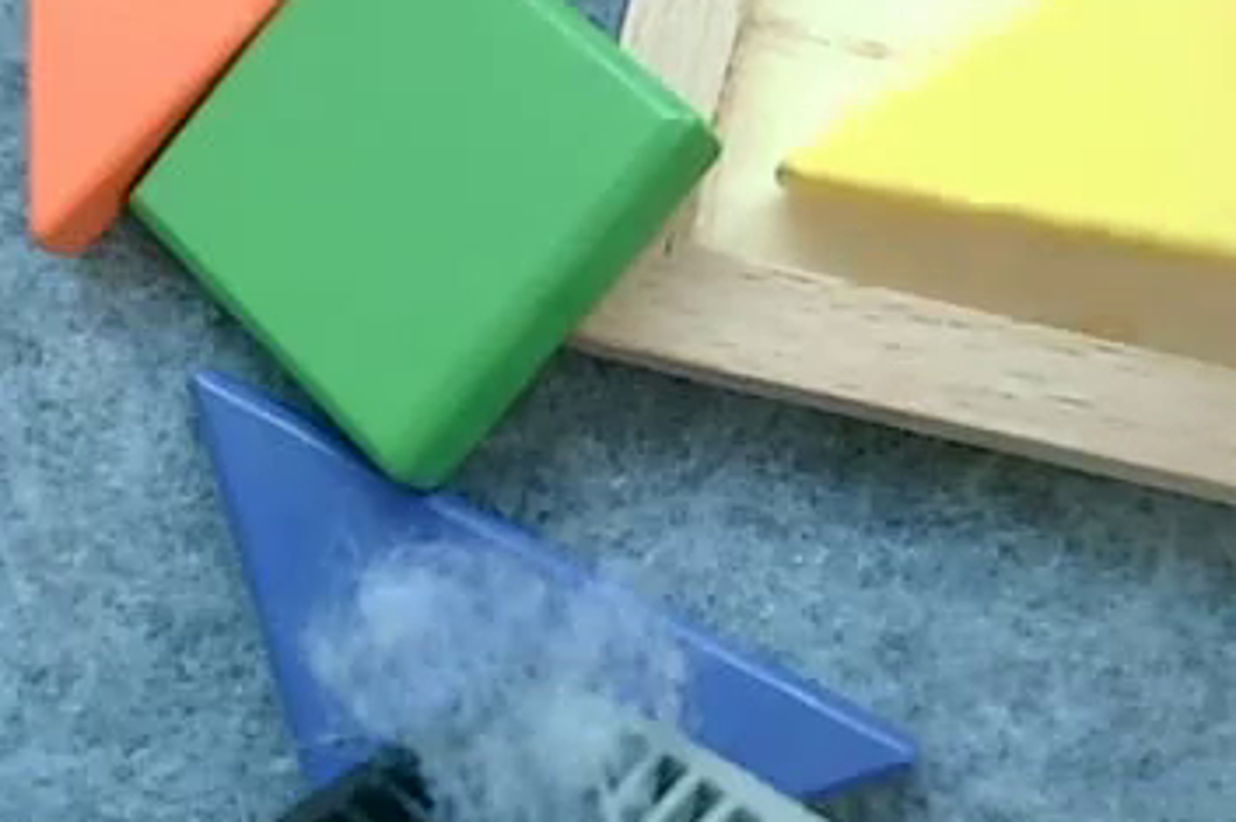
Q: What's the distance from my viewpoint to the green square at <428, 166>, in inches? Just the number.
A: 4.7
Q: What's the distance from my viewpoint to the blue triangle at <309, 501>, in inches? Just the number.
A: 4.9
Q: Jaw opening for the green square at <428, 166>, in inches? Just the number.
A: 1.4
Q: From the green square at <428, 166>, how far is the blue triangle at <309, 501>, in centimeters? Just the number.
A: 2.8
